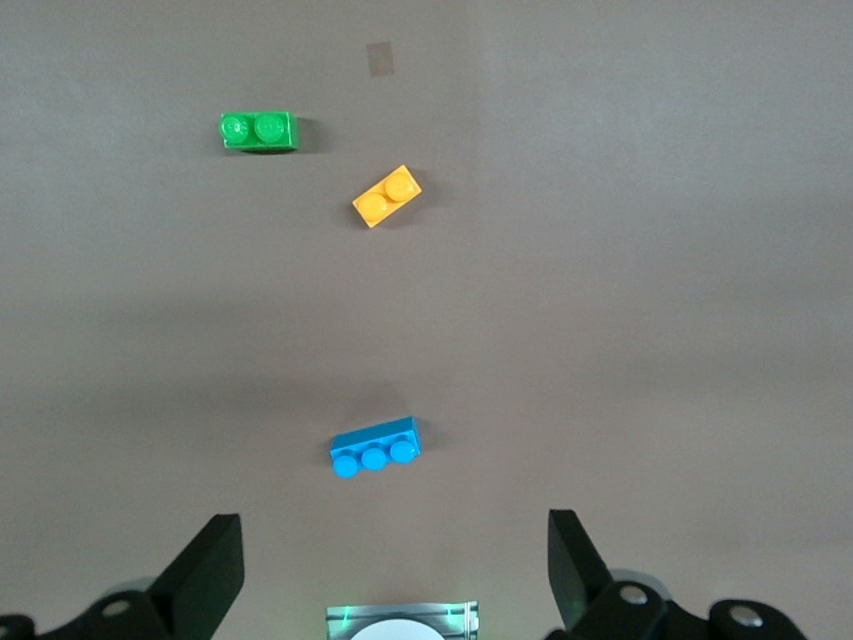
1. How much is the width of the yellow block?
Roughly 3.1 cm
2. how long the yellow block is?
Roughly 5.9 cm
3. distance from camera to the yellow block?
Roughly 49.4 cm
